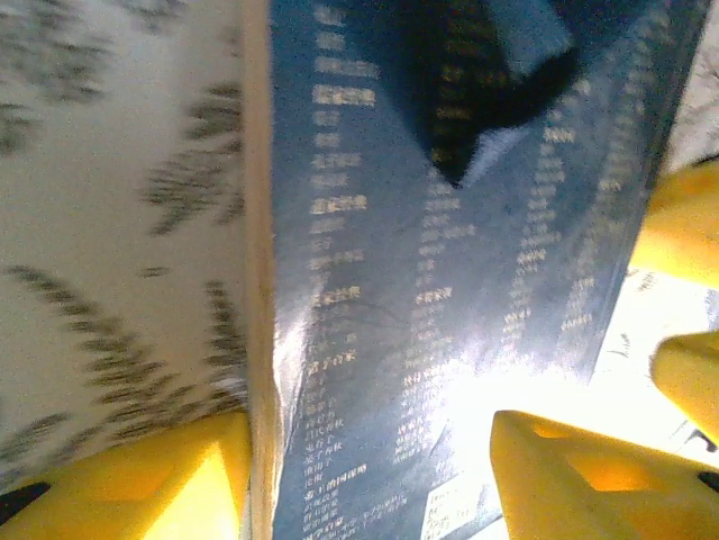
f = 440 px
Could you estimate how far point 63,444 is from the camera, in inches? around 3.0 inches
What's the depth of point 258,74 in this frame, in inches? around 2.7 inches
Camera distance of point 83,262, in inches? around 2.6 inches
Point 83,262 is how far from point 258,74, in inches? around 1.6 inches
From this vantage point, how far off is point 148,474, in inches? around 2.8 inches
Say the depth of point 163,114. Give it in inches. around 2.6 inches
